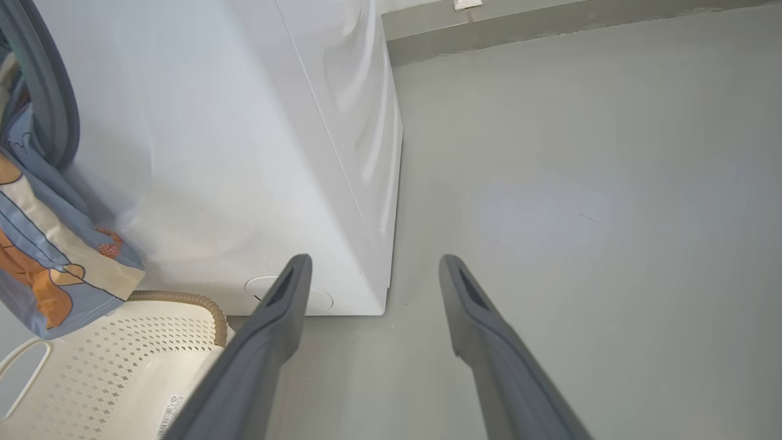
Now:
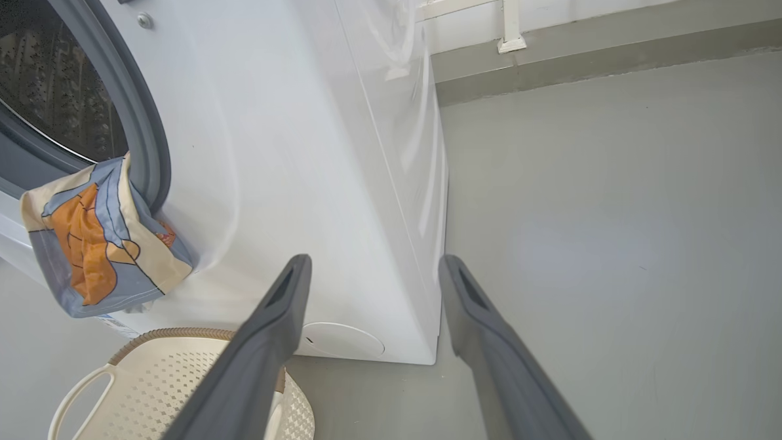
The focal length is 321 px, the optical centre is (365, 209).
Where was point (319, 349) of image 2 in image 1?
hidden
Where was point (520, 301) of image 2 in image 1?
[467, 251]
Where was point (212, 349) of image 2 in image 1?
[156, 313]
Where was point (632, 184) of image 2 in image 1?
[575, 138]
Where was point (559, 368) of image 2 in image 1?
[500, 312]
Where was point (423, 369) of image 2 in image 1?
[373, 320]
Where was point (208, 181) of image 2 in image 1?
[119, 122]
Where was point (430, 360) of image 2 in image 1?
[380, 311]
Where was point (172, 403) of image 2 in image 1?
[119, 372]
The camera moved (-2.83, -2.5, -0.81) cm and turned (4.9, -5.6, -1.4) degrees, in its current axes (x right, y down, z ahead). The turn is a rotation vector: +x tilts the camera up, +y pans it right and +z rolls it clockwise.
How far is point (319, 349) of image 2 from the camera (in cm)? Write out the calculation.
In image 1: hidden, so can't triangulate
Depth by eye ≈ 43.4 cm
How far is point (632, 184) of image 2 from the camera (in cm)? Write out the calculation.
In image 1: (575, 138)
Lens distortion: small
Corrected for the turn = (575, 138) rotated by (-4.9, 5.6, 1.4) degrees = (621, 168)
Disparity in y = 168 − 184 = -16 px
Pixels from centre = 168 − 209 = -41 px
Depth = (focal length × move down − pixels from centre × move ahead) ÷ disparity = (321 × (-2.5) − (-41) × (-0.81)) ÷ (-16) = (-802.5 − 33.21) ÷ (-16) = -835.71 ÷ (-16) = 52.2 cm
